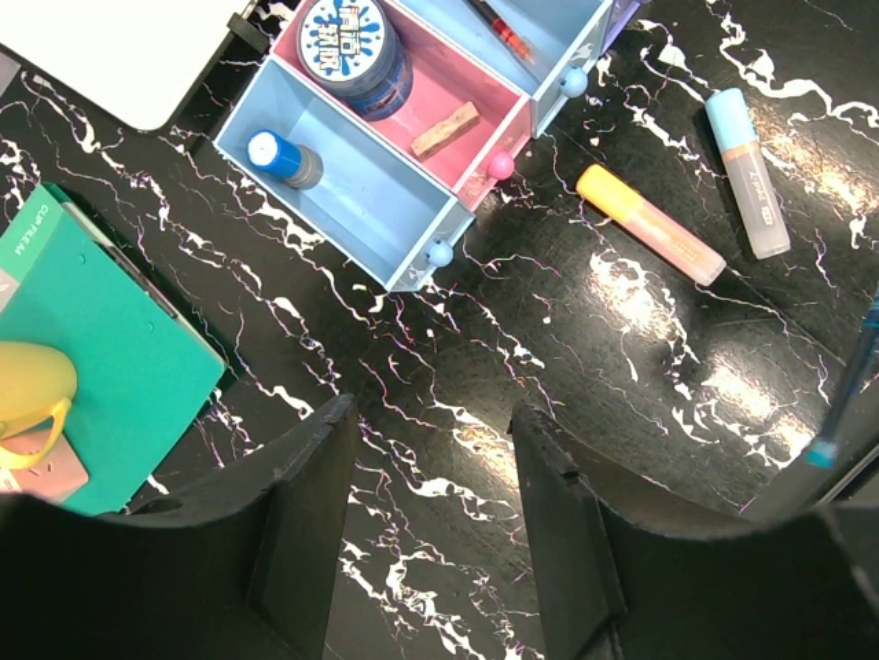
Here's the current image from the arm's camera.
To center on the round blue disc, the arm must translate left.
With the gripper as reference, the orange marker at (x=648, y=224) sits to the right.
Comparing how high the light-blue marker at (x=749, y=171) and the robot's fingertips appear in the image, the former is higher.
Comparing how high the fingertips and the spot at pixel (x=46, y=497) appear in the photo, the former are higher.
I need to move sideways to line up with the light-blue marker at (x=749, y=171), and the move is 21.1 centimeters right.
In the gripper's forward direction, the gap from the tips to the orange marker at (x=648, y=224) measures 22.1 centimeters.
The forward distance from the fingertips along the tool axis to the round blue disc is 28.8 centimeters.
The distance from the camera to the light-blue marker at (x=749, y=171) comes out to 36.3 centimeters.
